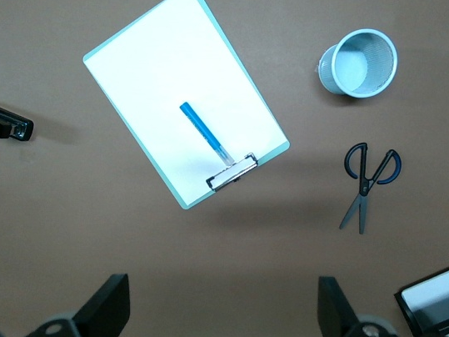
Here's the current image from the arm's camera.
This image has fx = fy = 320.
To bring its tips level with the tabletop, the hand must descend 0.403 meters.
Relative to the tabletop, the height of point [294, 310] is 0.000 meters.
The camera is 0.553 meters above the tabletop.
